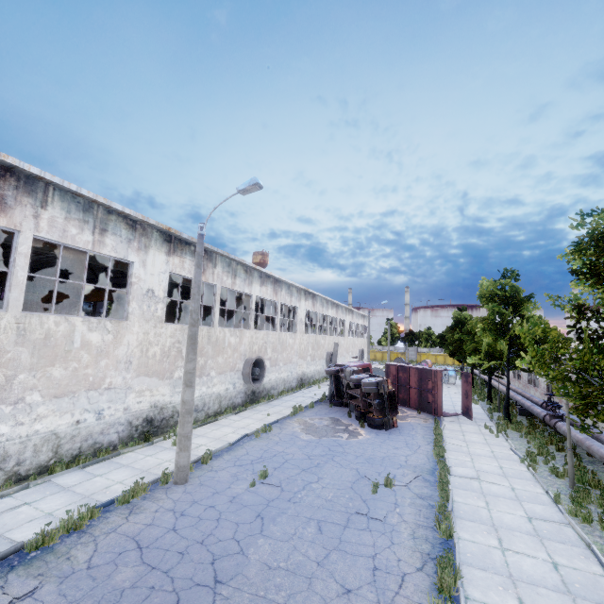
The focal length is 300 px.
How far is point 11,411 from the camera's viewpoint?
9516 millimetres

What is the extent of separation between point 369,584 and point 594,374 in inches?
276

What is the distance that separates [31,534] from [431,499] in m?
10.9

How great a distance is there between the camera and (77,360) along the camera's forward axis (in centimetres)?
1130

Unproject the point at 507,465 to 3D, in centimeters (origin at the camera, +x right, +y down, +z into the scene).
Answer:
(856, 683, 1259)

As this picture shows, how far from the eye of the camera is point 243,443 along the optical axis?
1403 centimetres

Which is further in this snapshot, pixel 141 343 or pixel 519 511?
pixel 141 343

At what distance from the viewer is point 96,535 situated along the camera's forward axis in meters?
7.31

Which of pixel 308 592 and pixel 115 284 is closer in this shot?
pixel 308 592

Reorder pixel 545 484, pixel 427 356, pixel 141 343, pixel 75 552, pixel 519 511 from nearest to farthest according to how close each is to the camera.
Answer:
1. pixel 75 552
2. pixel 519 511
3. pixel 545 484
4. pixel 141 343
5. pixel 427 356

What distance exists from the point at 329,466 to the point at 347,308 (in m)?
36.2

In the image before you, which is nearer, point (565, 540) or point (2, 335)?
point (565, 540)

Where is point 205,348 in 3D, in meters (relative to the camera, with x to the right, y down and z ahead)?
(-5.65, 2.73, 17.64)

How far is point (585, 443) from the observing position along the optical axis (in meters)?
12.3

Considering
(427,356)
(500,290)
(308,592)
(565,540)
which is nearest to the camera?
(308,592)

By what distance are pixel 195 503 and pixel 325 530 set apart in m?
3.85

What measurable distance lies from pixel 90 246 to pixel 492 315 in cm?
2174

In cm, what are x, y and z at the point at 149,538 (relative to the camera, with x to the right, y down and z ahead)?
(-367, 570, 728)

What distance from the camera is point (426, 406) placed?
2138 centimetres

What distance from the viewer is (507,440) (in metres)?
15.7

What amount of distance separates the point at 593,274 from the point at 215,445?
14.4m

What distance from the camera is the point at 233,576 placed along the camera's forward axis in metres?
6.24

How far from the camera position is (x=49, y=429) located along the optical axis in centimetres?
1045
